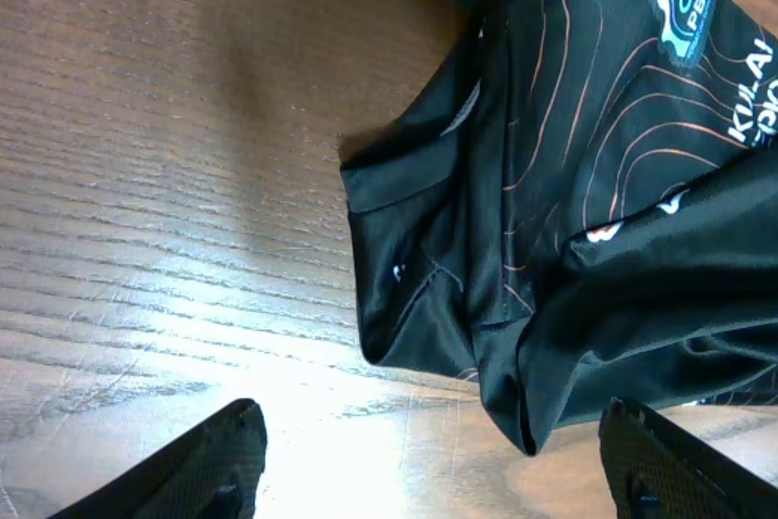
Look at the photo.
the jersey at (625,206) left-right offset = right: 0.082 m
the jersey at (625,206) distance along gripper axis = 0.125 m
